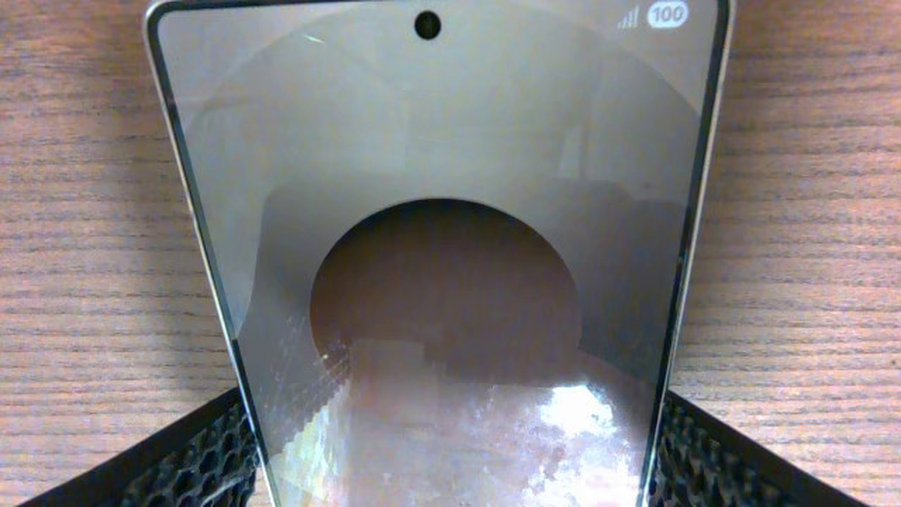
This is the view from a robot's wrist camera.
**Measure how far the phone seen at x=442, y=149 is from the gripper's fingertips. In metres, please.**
0.055

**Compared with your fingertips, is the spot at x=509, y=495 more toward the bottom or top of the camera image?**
bottom

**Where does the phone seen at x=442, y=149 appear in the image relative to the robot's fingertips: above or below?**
above

